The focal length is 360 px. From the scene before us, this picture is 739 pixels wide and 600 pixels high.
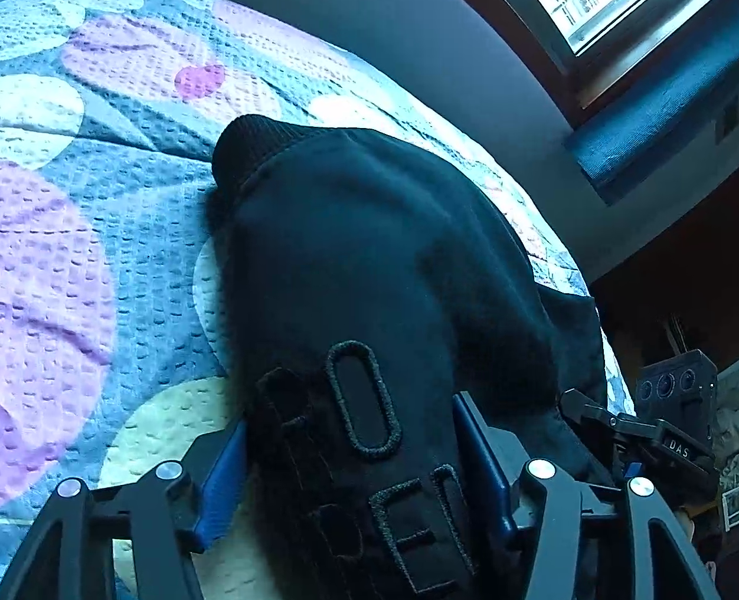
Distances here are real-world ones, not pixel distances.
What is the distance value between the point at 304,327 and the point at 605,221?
1.753m

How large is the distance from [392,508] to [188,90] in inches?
9.50

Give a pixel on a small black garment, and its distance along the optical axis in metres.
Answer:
(357, 291), 0.104 metres

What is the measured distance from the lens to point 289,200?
121 mm

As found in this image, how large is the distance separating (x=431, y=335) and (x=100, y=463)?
0.113 metres

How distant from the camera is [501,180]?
0.568 metres

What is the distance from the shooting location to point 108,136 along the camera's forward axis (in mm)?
134

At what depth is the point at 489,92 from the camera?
0.695m

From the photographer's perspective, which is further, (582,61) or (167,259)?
(582,61)

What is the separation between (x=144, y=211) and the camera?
0.456 ft

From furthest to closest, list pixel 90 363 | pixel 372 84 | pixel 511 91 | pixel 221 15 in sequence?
pixel 511 91 > pixel 372 84 > pixel 221 15 > pixel 90 363

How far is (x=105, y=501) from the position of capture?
0.058 m

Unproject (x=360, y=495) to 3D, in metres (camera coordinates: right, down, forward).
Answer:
(-0.002, 0.047, 0.079)

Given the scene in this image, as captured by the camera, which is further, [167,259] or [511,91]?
[511,91]

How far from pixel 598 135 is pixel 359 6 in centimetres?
76.5

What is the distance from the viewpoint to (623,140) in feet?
2.556

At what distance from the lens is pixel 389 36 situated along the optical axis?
52.5 cm

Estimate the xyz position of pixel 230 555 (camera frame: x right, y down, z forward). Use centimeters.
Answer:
(-4.6, 8.6, 9.4)
